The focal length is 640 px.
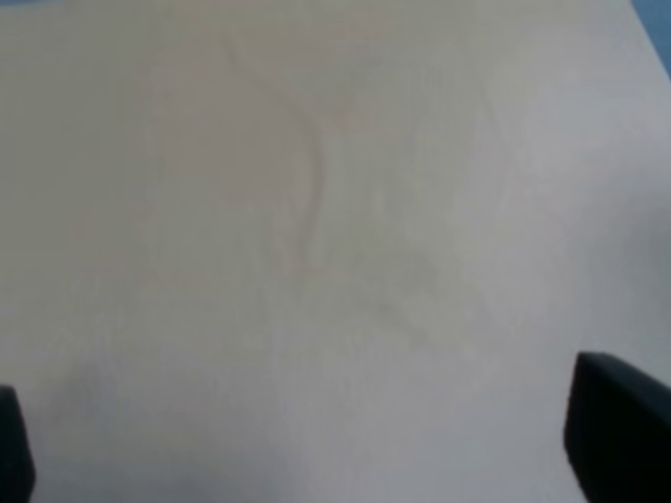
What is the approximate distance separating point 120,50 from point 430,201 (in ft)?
0.97

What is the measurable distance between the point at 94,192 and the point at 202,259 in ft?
0.34

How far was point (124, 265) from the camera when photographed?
44.0 cm

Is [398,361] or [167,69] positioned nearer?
[398,361]

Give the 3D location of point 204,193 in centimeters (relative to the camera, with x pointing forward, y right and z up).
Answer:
(46.7, -9.9, 5.2)

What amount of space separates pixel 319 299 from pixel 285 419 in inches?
3.20

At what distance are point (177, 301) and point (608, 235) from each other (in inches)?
11.45

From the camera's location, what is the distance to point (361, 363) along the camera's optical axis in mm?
398

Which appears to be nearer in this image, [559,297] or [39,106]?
[559,297]

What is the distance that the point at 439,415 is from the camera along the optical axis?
1.247ft

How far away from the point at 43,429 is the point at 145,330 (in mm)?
81

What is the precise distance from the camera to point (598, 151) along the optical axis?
47.0 cm

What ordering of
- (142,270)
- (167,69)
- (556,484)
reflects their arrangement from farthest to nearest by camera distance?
(167,69)
(142,270)
(556,484)

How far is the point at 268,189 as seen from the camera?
18.39 inches

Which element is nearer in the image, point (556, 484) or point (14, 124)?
point (556, 484)

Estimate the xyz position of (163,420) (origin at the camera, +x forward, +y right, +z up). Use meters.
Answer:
(0.386, -0.106, -0.093)

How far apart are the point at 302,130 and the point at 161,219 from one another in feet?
0.41

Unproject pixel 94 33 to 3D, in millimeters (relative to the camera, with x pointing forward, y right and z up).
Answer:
(555, -211, 199)

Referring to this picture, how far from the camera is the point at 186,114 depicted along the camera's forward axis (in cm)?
50.6

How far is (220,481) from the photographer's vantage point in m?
0.37

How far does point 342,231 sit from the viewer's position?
446mm

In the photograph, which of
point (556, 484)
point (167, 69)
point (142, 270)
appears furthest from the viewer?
point (167, 69)

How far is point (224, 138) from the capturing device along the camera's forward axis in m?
0.49
